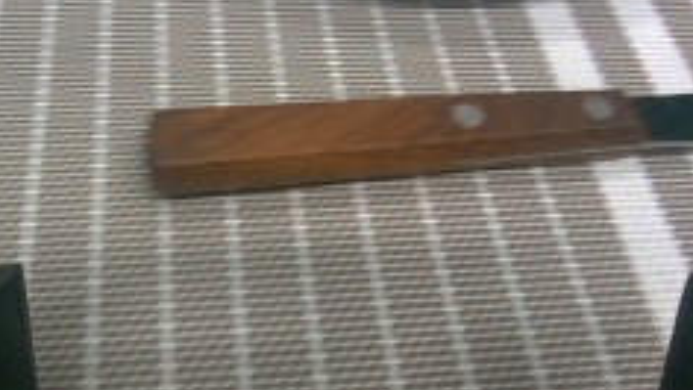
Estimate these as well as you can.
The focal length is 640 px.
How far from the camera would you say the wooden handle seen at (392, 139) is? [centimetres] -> In this image, the depth of the wooden handle seen at (392, 139) is roughly 12.7 cm.
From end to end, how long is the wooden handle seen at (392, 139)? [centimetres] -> The longest measurement of the wooden handle seen at (392, 139) is around 10.3 cm.
